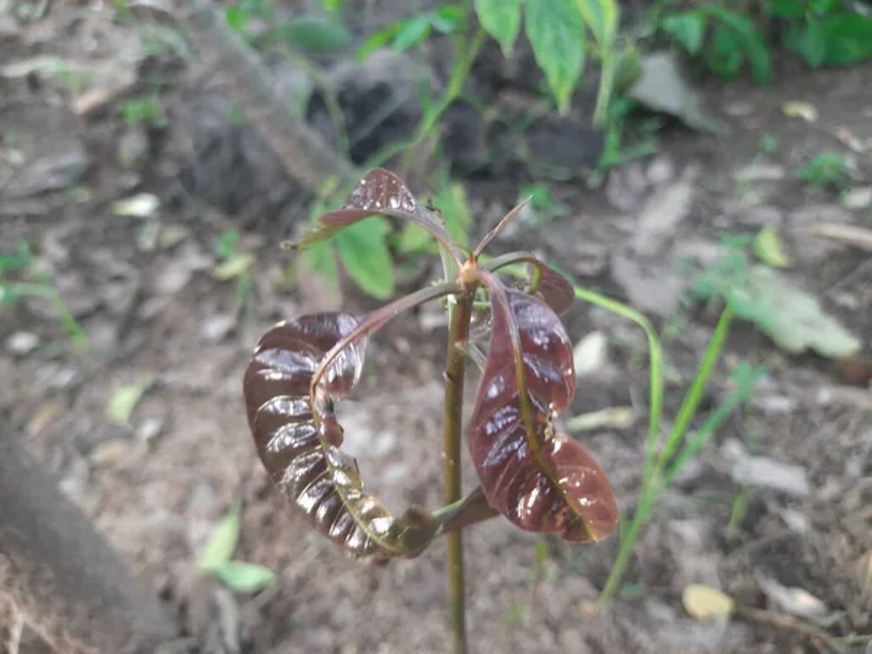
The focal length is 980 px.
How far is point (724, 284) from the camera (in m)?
0.748
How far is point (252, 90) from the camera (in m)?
0.678
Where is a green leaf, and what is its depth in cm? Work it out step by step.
Position in the image: (368, 257)
Opposite edges: (356, 224), (382, 298)
Size in pixels = √((382 - 356)² + (298 - 224)²) = 78 px
Actual size ≈ 5.2 cm
Depth = focal length × actual size / size in pixels = 980 × 5.2 / 78 = 65.3 cm
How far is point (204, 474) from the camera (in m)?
0.626
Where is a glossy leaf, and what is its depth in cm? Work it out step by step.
Position in the image: (528, 428)
Opposite edges: (493, 276), (560, 535)
Size in pixels = √((560 - 493)² + (535 - 276)²) = 268 px
Actual size ≈ 8.6 cm
Depth = focal length × actual size / size in pixels = 980 × 8.6 / 268 = 31.4 cm
